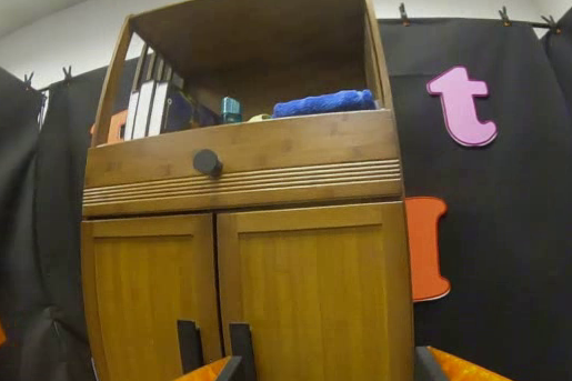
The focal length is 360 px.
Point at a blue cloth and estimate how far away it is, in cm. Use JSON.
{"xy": [353, 99], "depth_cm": 58.5}
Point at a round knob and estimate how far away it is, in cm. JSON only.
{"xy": [206, 160], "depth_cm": 52.0}
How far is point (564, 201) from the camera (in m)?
0.871
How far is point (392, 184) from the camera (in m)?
0.513
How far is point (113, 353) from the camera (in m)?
0.513
